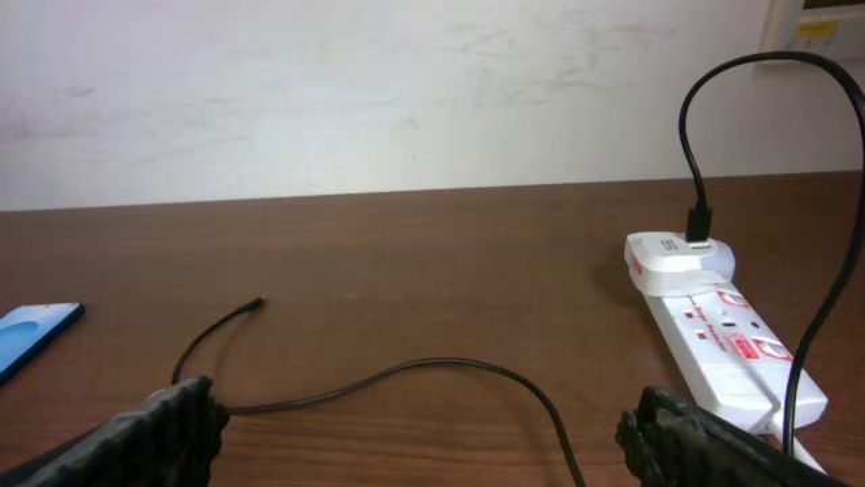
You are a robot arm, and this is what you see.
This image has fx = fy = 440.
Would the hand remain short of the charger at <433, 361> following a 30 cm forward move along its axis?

No.

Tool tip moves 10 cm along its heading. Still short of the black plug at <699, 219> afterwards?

Yes.

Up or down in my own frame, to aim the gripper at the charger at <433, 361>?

Down.

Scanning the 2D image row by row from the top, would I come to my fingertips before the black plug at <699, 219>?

No.

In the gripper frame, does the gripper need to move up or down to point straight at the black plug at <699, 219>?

Down.

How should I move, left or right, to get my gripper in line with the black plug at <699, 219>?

Right.

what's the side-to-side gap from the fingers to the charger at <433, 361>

Right: 0.2 cm.

